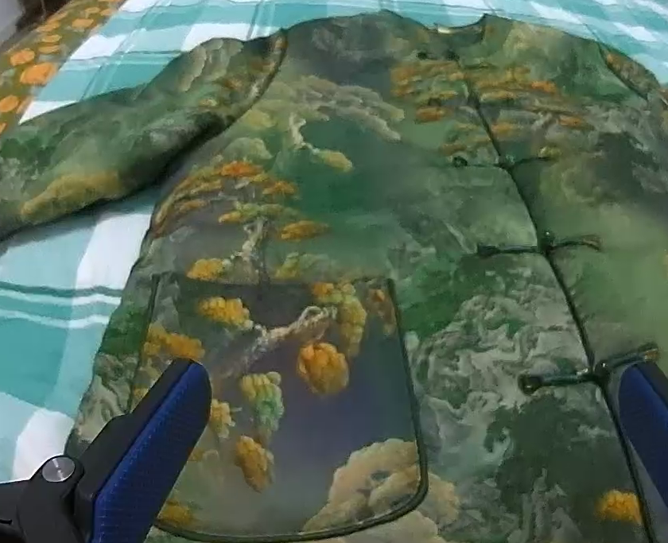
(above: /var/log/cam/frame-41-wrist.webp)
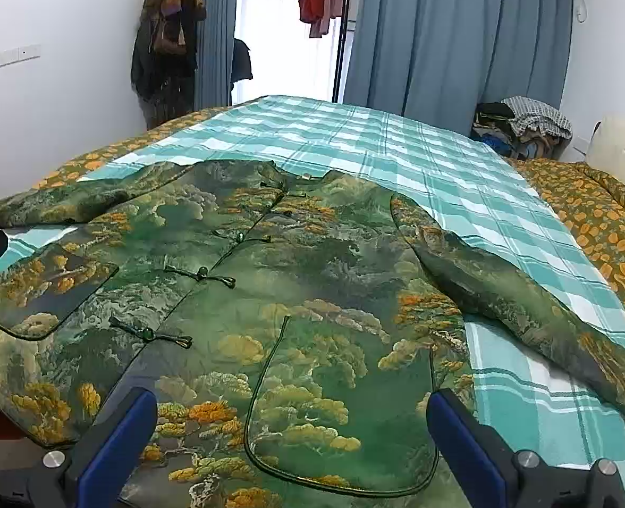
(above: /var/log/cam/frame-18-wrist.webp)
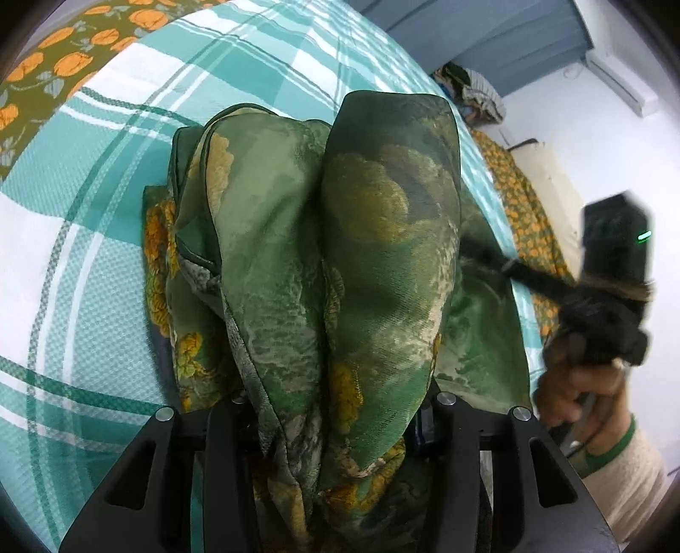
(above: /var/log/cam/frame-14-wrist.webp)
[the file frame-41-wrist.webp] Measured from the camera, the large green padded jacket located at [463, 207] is 302mm away.
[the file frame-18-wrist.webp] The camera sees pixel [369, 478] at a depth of 170mm.
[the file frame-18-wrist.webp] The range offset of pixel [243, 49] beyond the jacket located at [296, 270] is 2278mm.
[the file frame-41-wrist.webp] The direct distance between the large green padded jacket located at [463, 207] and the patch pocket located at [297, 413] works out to 169mm.
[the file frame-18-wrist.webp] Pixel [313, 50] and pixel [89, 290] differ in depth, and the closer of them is pixel [89, 290].
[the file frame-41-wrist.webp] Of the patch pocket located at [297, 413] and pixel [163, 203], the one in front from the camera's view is the patch pocket located at [297, 413].
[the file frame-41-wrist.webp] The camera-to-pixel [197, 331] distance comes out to 243mm.
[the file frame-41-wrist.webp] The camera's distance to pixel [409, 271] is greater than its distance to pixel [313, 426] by 61mm.
